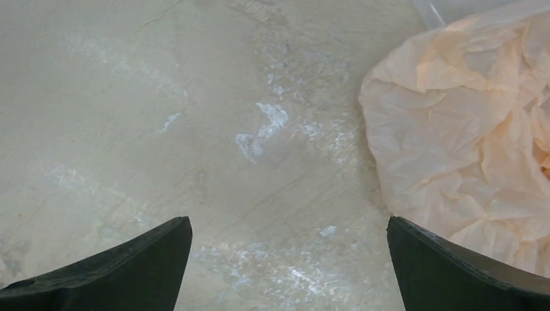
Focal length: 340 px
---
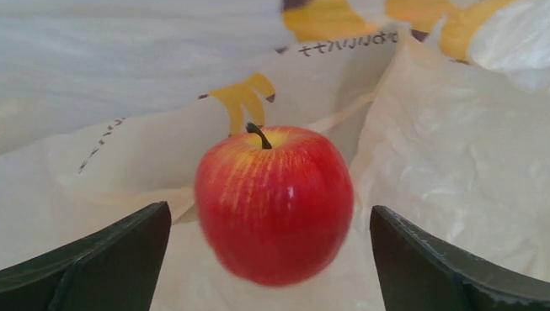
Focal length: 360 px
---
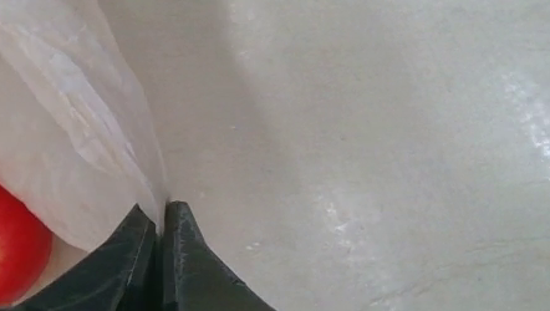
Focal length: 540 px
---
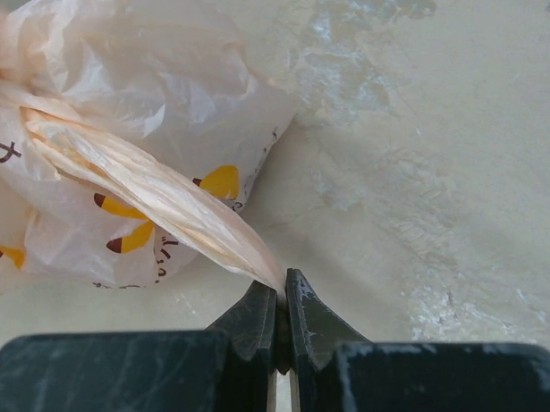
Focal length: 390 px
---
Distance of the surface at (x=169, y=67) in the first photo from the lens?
The surface at (x=169, y=67) in the first photo is at a depth of 33.3 cm.

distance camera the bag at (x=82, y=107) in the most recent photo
The distance from the camera to the bag at (x=82, y=107) in the most recent photo comes out to 15.5 cm.

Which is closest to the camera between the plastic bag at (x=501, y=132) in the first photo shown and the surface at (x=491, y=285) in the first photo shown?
Looking at the plastic bag at (x=501, y=132) in the first photo shown and the surface at (x=491, y=285) in the first photo shown, what sits nearer the lens is the surface at (x=491, y=285) in the first photo shown.

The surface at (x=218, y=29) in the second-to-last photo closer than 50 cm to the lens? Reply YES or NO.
YES

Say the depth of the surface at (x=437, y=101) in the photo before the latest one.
The surface at (x=437, y=101) in the photo before the latest one lies at roughly 31.2 cm from the camera.

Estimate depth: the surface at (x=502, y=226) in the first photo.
The z-distance from the camera to the surface at (x=502, y=226) in the first photo is 26.1 cm.

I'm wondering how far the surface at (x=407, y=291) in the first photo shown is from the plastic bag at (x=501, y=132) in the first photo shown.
As the crow flies, the plastic bag at (x=501, y=132) in the first photo shown to the surface at (x=407, y=291) in the first photo shown is 23.0 cm.

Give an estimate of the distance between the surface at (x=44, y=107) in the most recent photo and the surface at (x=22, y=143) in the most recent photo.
From the surface at (x=44, y=107) in the most recent photo to the surface at (x=22, y=143) in the most recent photo it is 1.7 cm.

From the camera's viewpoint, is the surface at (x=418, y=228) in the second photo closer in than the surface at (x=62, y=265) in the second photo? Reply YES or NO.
NO

